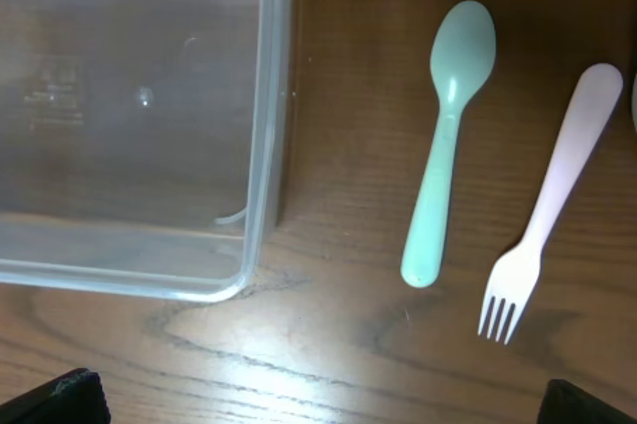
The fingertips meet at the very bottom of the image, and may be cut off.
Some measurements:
<question>the container seen at column 77, row 119 or the mint green spoon closer to fingers</question>
<answer>the mint green spoon</answer>
<question>How far to go forward till I'm level with the pale pink fork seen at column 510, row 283?</question>
<answer>approx. 158 mm</answer>
<question>sideways offset the pale pink fork vs gripper</question>
<answer>right by 112 mm</answer>
